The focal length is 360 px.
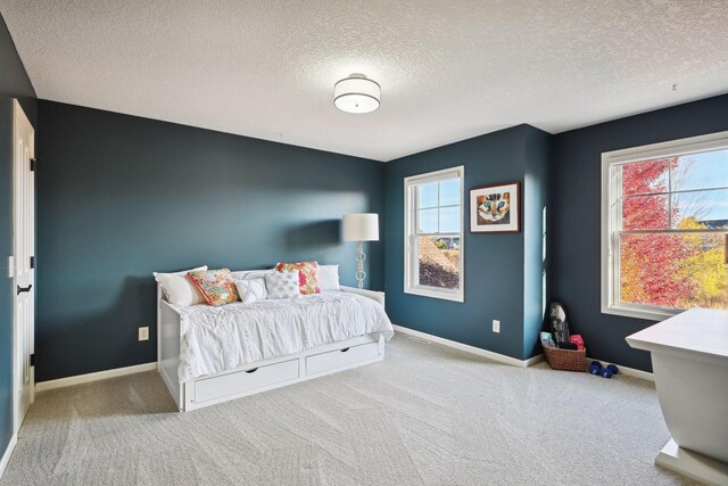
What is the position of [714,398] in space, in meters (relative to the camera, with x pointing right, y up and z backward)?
(1.77, -0.79, -1.83)

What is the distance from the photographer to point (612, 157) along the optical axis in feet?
11.2

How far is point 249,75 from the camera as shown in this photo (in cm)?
254

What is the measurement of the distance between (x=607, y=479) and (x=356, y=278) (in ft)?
11.3

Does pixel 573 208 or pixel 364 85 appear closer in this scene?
pixel 364 85

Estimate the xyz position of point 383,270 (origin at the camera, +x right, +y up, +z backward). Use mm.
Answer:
(288, -395, -5227)

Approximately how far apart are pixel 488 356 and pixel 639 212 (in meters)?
1.99

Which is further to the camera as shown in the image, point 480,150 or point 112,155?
point 480,150

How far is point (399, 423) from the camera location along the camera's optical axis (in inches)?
95.4

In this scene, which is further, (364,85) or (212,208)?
(212,208)

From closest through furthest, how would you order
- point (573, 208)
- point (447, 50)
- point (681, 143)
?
point (447, 50) → point (681, 143) → point (573, 208)

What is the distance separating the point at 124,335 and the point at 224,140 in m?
2.14

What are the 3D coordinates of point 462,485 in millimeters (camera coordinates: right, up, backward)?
(495, -1218, -1815)

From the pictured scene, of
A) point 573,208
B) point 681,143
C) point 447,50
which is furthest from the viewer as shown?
point 573,208

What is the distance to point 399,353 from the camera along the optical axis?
13.0 feet

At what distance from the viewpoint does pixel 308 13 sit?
1.85 meters

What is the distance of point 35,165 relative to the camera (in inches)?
113

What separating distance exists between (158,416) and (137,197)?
77.6 inches

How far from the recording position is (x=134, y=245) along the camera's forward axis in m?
3.36

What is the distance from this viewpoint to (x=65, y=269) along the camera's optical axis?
10.0 feet

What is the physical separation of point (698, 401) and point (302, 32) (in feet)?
9.52

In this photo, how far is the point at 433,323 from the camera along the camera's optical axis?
14.6 ft

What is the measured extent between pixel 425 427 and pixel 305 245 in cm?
265
